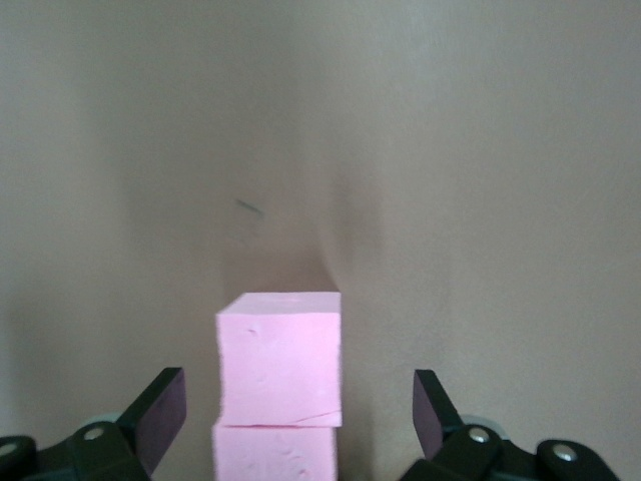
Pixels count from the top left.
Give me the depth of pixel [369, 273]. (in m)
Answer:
0.248
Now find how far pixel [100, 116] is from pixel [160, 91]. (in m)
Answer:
0.044
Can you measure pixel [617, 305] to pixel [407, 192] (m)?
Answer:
0.149
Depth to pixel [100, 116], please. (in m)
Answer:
0.251
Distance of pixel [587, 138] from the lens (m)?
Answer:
0.236
